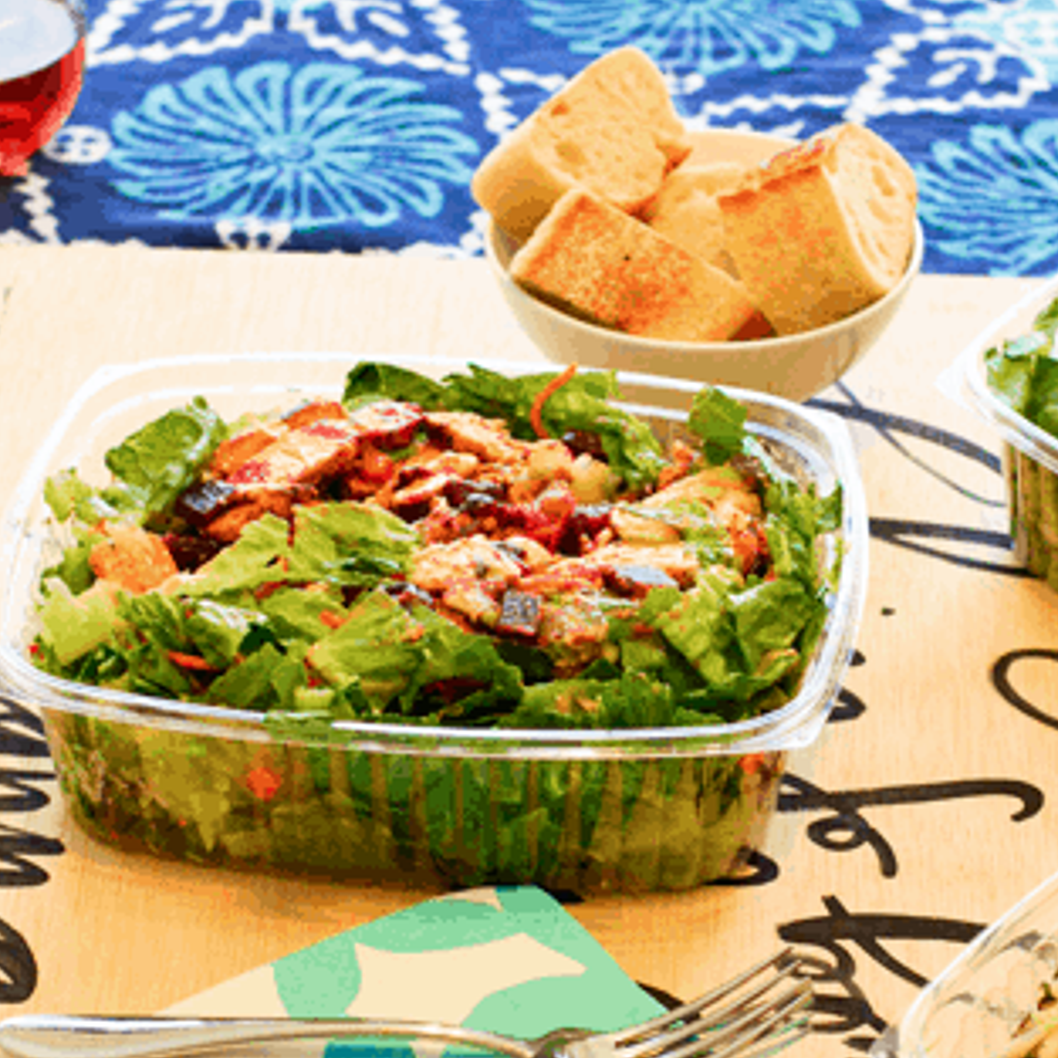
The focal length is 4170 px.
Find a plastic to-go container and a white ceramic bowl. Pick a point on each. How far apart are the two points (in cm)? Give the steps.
Plastic to-go container: at (410, 765), depth ≈ 99.1 cm
White ceramic bowl: at (708, 356), depth ≈ 112.8 cm
Difference in the image plane ≈ 13.1 cm
Depth difference = 112.8 - 99.1 = 13.7 cm
Total distance = sqrt(difference in the image plane^2 + depth difference^2) = sqrt(13.1^2 + 13.7^2) = 19.0 cm
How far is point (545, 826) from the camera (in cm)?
100.5
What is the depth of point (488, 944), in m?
0.987
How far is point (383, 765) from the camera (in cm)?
99.2
